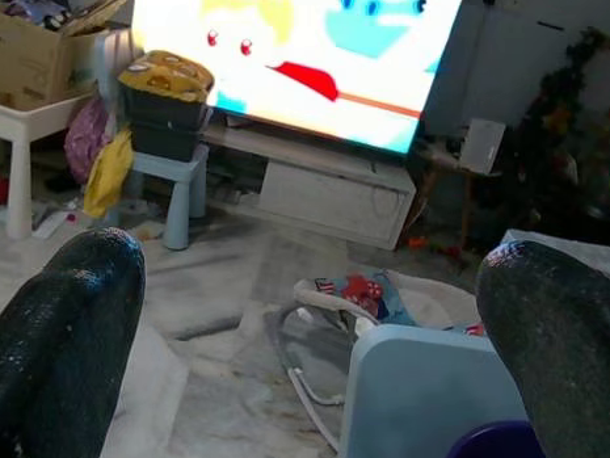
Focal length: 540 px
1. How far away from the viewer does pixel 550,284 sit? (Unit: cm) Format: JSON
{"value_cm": 8.5}
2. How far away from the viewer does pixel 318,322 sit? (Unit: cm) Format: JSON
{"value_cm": 130.1}
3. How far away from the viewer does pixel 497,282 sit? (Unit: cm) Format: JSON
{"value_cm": 9.9}
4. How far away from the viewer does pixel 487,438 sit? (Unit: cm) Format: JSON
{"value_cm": 49.1}
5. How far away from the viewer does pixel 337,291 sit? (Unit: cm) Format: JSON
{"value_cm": 139.1}
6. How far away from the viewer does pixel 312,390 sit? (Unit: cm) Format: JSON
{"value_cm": 131.5}
